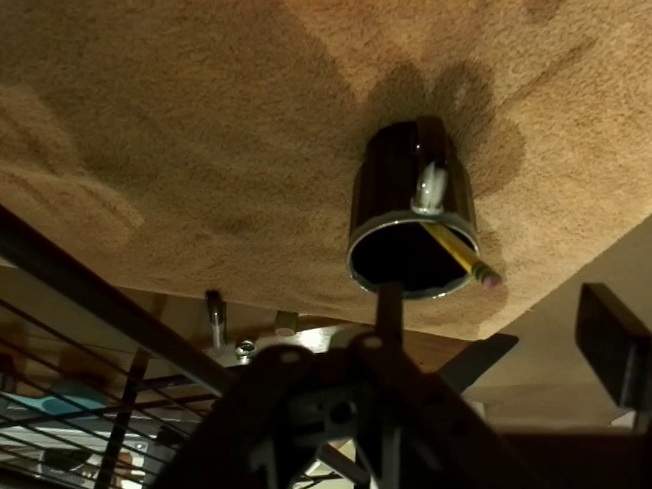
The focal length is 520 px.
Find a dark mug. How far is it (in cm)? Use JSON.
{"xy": [410, 188], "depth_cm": 26.1}
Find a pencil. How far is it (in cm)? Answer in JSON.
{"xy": [473, 266], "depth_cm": 25.8}
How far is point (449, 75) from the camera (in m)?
0.284
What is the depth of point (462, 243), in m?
0.268
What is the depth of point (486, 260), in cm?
41.8
